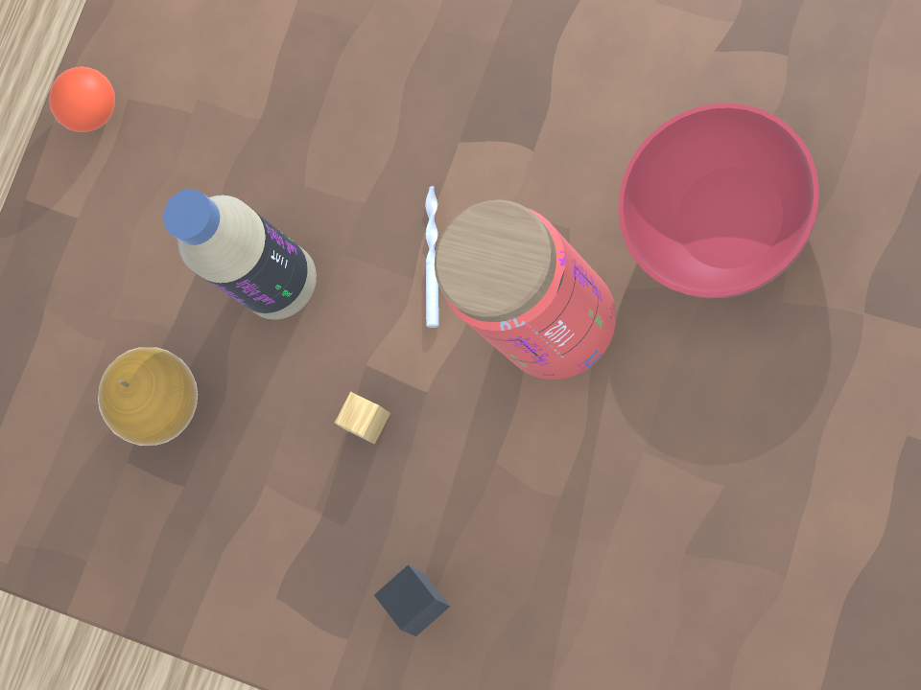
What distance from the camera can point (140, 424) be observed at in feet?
4.562

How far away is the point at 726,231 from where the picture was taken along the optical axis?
134.9 centimetres

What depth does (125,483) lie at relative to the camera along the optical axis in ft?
4.715

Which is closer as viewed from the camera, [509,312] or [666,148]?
[509,312]

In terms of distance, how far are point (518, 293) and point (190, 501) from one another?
0.978ft

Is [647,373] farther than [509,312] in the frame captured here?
Yes

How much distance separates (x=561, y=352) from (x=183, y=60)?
363 mm

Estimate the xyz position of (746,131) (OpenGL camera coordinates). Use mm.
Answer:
(169, 126, -1344)

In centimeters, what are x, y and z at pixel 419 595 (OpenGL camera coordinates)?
(-2.4, -14.6, -132.6)

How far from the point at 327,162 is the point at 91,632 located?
2.627 ft

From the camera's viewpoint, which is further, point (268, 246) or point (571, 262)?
point (268, 246)

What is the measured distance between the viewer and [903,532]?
1.274 m

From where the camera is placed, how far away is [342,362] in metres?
1.411

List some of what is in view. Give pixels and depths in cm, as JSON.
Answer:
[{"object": "bottle", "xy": [241, 253], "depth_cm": 133.9}]

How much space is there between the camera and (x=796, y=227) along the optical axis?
1.326 m

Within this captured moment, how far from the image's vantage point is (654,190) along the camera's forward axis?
135.8cm

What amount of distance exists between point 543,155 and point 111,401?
0.997 ft

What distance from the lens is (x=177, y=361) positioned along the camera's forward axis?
140.7 centimetres
